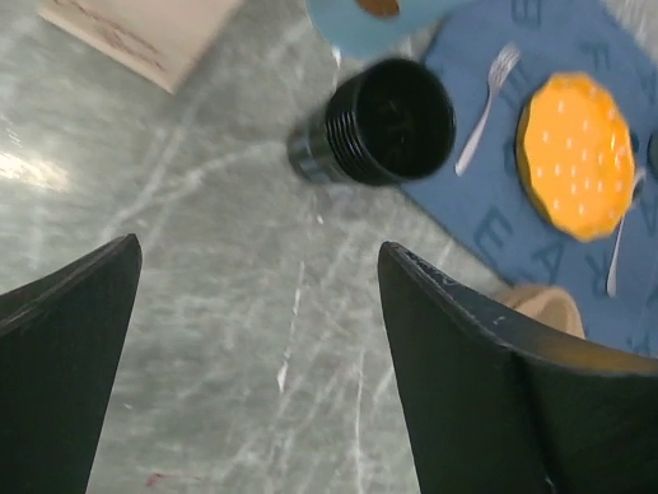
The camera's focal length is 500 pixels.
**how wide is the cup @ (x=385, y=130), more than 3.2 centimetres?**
yes

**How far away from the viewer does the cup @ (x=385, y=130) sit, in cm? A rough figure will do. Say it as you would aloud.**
forty-one centimetres

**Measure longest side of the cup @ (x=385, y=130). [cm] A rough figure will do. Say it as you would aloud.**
fourteen centimetres

